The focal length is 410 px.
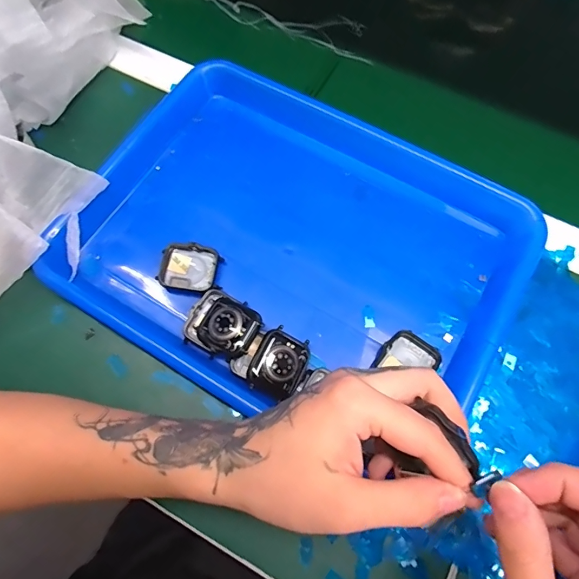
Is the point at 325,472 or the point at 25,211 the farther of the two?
the point at 25,211

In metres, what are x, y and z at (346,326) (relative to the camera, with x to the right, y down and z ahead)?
(0.044, 0.028, 0.317)

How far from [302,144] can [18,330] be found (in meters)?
0.28

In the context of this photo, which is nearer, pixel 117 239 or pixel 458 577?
pixel 458 577

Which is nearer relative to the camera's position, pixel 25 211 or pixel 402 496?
pixel 402 496

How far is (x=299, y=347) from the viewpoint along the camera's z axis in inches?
11.85

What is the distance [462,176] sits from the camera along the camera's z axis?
1.085 feet

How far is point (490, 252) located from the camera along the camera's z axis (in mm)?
330

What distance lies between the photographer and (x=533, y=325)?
1.037 feet

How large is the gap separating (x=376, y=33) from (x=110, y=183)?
72.5 cm

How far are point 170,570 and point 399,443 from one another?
0.31m

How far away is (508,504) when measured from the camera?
0.18 metres

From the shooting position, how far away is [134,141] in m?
0.35

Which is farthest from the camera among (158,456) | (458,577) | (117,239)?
(117,239)

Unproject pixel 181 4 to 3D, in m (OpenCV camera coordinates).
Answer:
(-0.146, -0.386, 0.561)

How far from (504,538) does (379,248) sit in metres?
0.22

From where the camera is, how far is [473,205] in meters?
0.33

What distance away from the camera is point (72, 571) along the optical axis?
0.45 metres

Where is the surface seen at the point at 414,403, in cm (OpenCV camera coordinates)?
(6.7, 6.1, 22.2)

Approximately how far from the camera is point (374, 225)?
349 mm

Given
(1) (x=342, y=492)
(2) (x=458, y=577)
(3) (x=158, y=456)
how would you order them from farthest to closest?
(2) (x=458, y=577) > (3) (x=158, y=456) > (1) (x=342, y=492)

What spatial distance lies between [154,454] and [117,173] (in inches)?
9.16

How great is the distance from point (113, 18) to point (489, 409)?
481mm
